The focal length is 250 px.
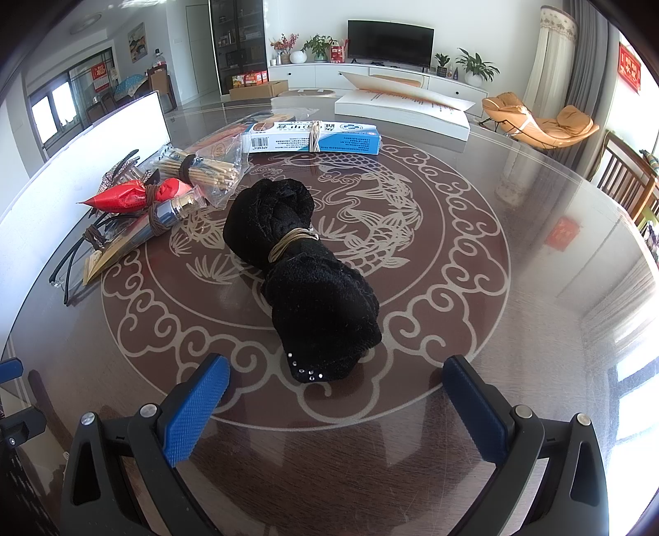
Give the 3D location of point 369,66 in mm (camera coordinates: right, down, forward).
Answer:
(368, -2237, 1894)

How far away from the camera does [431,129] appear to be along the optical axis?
292 mm

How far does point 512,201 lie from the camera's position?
0.198 meters

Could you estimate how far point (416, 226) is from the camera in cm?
16.8

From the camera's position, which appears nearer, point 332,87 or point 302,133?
point 302,133

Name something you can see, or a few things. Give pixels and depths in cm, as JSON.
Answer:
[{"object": "round patterned table", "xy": [535, 313], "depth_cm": 12.6}, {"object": "blue-and-white box", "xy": [347, 142], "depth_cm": 22.2}, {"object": "flat white box", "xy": [404, 111], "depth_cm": 28.9}]

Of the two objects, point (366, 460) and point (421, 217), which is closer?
point (366, 460)

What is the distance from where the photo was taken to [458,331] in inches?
4.80

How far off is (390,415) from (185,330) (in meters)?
0.115

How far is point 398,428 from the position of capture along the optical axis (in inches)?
3.75

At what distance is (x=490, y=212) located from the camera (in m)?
0.184

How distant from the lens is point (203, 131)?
0.319m

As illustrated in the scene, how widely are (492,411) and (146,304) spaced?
0.624ft

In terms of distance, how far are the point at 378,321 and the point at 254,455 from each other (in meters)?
0.089

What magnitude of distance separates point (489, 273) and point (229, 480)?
187 millimetres

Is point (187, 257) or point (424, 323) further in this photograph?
point (187, 257)

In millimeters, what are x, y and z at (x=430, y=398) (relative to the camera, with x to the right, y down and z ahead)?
(45, 54, 103)

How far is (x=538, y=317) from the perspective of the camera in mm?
124
